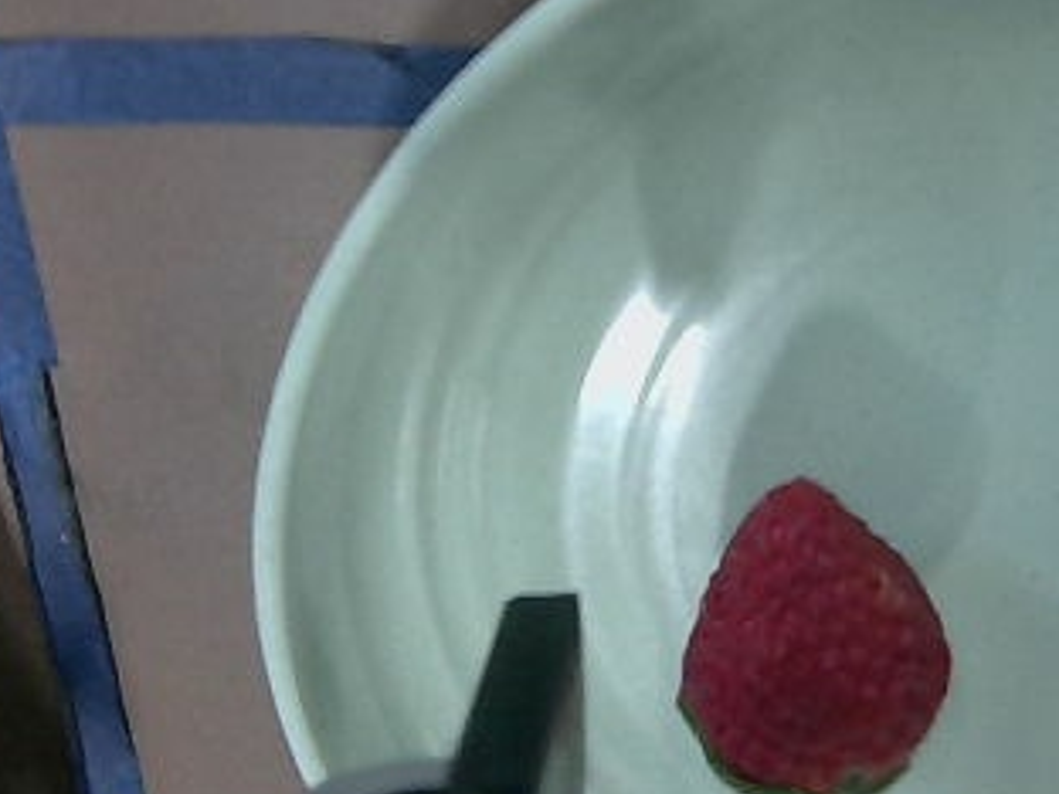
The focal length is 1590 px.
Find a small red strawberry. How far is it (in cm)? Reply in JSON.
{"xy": [819, 659], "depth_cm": 17.1}
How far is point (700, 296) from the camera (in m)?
0.175
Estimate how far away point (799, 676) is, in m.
0.171
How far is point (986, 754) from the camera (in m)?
0.208
